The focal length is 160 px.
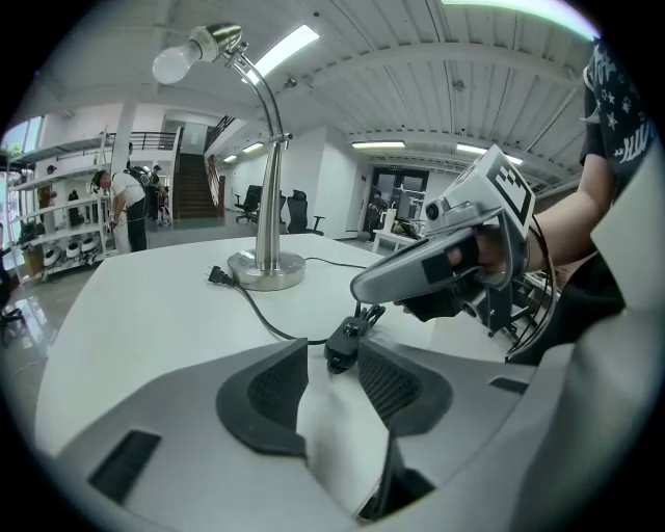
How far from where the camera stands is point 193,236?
7.989 feet

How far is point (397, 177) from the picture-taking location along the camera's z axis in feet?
13.549

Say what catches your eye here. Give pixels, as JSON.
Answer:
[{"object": "white desk", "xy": [147, 312]}]

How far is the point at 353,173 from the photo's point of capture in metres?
3.882

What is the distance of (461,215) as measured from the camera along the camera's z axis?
4.34 inches

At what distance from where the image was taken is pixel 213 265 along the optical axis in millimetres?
289

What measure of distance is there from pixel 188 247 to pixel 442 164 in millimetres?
5003

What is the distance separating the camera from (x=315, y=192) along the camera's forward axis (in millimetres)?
3257

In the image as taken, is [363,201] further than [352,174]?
Yes

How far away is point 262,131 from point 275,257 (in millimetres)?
4623

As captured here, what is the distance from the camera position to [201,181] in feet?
10.956

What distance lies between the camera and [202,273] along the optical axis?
0.818 ft

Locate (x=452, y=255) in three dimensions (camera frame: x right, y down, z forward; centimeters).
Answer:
(8.7, -0.6, 9.9)

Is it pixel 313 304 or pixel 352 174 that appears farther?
pixel 352 174

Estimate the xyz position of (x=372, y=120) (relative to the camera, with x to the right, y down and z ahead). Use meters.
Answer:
(0.761, -2.835, 2.393)

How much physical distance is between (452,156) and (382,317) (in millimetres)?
4301

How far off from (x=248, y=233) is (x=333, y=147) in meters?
2.727

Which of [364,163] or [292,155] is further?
[364,163]
